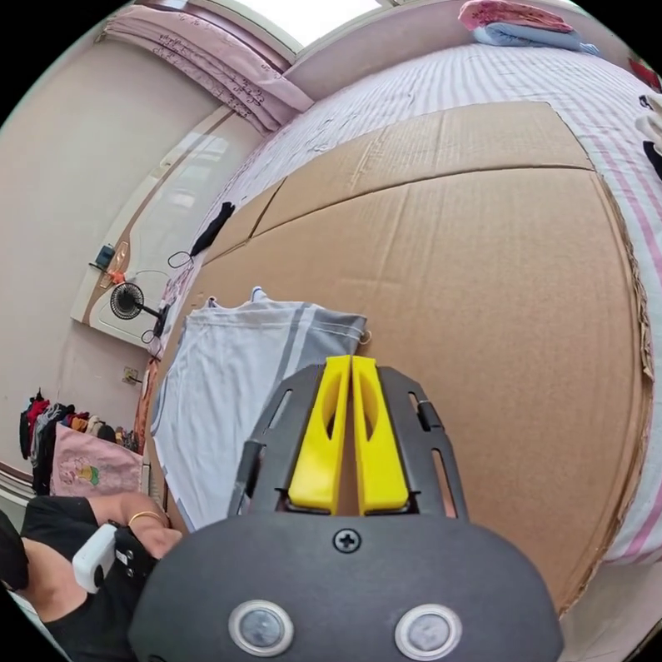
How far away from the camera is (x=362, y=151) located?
19.20 inches

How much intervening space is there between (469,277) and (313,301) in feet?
0.71

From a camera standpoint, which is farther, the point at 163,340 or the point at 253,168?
the point at 253,168

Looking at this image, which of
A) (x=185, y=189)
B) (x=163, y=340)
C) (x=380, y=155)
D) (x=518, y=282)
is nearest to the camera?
(x=518, y=282)

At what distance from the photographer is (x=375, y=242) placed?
0.32m

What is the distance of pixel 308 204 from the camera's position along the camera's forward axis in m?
0.53

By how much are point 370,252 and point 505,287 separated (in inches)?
7.24

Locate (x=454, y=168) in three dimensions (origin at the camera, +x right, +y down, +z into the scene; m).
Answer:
(0.181, -0.256, 0.283)

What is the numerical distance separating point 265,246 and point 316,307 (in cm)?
36.7

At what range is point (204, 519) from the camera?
31.7cm

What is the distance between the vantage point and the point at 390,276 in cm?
27.4

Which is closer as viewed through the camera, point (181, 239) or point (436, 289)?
point (436, 289)

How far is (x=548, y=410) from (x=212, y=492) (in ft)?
1.58

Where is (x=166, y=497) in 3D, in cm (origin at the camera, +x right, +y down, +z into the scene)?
(-55.7, 51.5, 52.6)

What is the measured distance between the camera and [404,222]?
29.9 centimetres

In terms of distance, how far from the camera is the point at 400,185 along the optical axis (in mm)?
341

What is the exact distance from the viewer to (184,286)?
129.9cm

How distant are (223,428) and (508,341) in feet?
1.41

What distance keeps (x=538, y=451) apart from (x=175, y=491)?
736 millimetres

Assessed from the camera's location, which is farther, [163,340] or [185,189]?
[185,189]

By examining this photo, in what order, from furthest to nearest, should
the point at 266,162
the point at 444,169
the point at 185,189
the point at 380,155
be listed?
1. the point at 185,189
2. the point at 266,162
3. the point at 380,155
4. the point at 444,169

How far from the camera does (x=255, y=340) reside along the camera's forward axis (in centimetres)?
38.9

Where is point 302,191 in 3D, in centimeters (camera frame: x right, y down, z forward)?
(-8.3, -39.3, 59.9)
